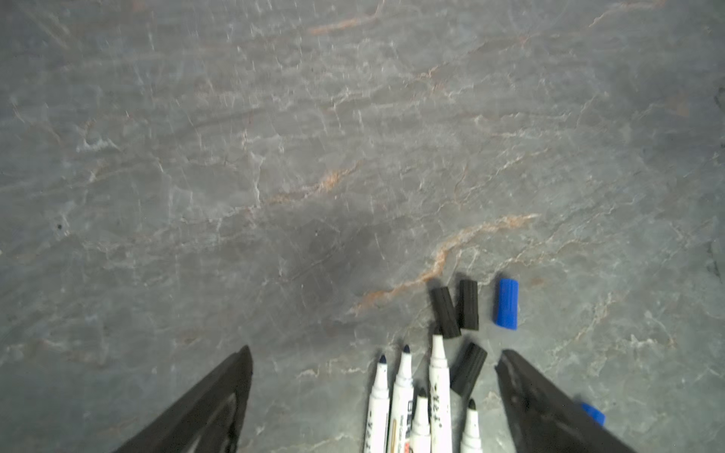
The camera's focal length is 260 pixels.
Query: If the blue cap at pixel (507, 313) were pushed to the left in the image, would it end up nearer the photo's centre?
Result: yes
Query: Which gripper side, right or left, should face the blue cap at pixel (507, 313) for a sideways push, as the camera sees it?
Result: right
